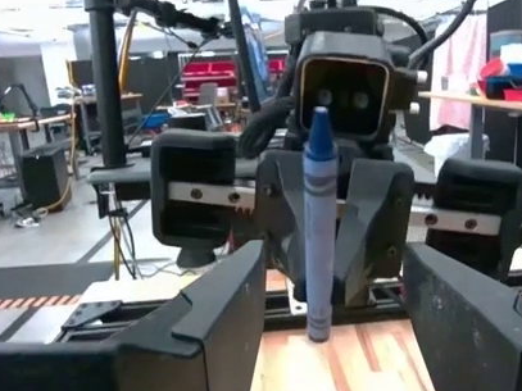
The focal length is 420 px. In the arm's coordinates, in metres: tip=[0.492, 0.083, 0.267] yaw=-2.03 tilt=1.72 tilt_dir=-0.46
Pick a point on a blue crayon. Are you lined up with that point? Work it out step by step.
Blue crayon: pixel (318, 209)
Where the gripper would land if lowered straight down: (337, 259)
Gap right in the image ~ -0.004 m
Gap up in the image ~ 0.004 m
Image right, in the arm's axes = (cos(yaw), sin(yaw)) = (cos(-2.03), sin(-2.03)) = (-0.443, -0.896)
Image up, in the arm's axes = (-sin(yaw), cos(yaw)) = (0.896, -0.443)
Move = gap right * image right + gap up * image up = -0.004 * (-0.443, -0.896) + 0.004 * (0.896, -0.443) = (0.005, 0.002) m
Target = tip + move = (0.492, 0.083) + (0.005, 0.002) = (0.497, 0.085) m
Length of the move = sqrt(0.005**2 + 0.002**2) = 0.005 m
Lined up (within 0.02 m)? 0.005 < 0.02, so yes
